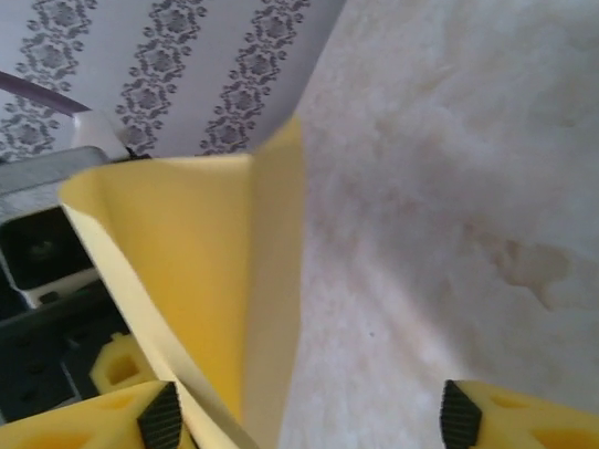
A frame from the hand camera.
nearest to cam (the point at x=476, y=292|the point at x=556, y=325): point at x=556, y=325
